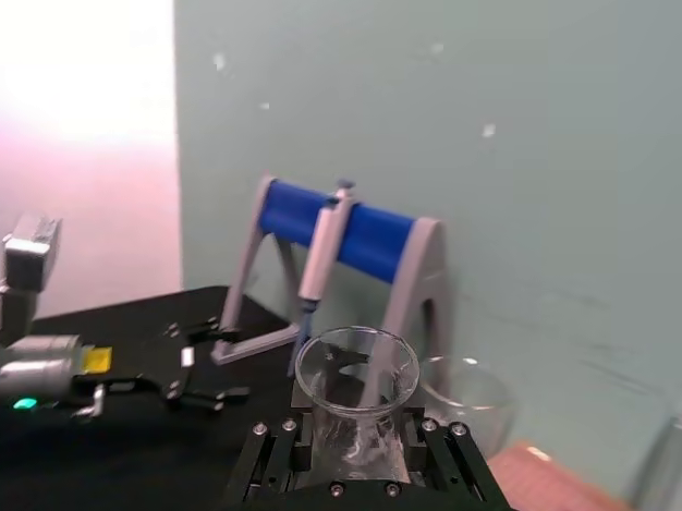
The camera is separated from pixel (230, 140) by 83.5 centimeters.
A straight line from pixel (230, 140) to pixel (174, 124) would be 25.4 centimeters long.
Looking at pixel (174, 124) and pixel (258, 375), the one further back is pixel (174, 124).
